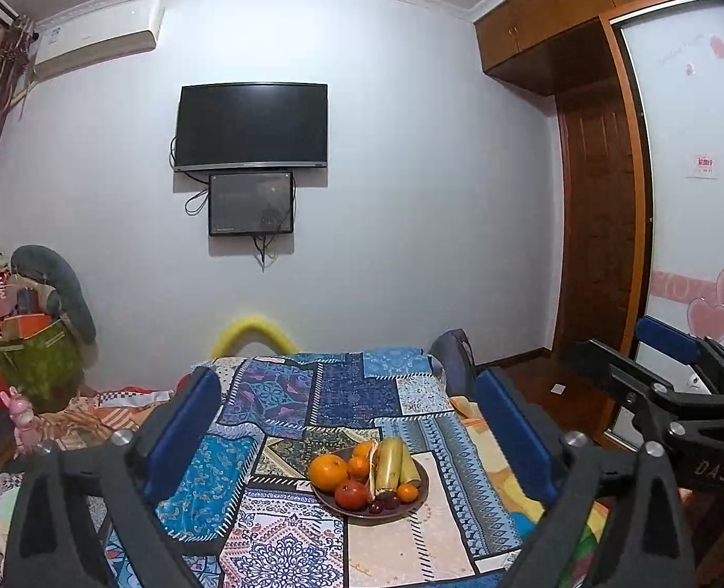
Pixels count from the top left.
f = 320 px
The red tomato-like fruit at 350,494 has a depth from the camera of 41cm.
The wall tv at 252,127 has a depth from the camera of 128cm.
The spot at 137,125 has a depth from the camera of 114cm.
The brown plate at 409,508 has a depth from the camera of 41cm.
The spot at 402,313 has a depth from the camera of 177cm.
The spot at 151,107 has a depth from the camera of 115cm.
